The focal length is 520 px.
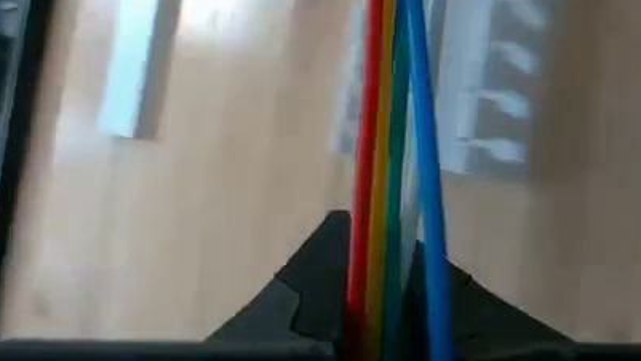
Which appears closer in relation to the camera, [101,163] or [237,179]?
[237,179]

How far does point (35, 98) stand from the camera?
0.469m

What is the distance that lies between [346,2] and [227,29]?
8.7cm

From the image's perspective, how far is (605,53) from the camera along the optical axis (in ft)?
0.542

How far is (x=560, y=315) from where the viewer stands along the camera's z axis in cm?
17.2

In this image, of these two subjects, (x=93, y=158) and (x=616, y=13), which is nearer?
(x=616, y=13)

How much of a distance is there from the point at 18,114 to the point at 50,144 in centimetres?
5.7

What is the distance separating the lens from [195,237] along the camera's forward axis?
0.300 meters

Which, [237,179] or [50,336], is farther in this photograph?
[50,336]

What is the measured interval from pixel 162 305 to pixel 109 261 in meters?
0.072

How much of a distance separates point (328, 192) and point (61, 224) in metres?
0.282

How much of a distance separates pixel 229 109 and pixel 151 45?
10.3cm

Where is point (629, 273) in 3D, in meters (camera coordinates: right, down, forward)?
(0.092, 0.028, 0.159)

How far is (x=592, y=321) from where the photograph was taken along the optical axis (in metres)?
0.165

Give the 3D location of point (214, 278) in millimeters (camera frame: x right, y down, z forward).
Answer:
(-58, 54, 286)

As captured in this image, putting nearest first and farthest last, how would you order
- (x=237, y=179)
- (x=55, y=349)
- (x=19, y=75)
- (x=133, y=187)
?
(x=55, y=349) → (x=237, y=179) → (x=133, y=187) → (x=19, y=75)

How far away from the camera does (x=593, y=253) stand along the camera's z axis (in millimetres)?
166

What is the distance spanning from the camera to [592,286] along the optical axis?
0.544ft

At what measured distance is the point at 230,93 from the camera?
28.8 cm

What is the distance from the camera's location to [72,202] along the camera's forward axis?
40.8cm

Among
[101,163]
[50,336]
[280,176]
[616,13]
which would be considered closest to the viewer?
[616,13]

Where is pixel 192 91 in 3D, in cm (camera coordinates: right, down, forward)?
(-7.9, -5.5, 31.3)

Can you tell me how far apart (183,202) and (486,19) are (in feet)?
0.661
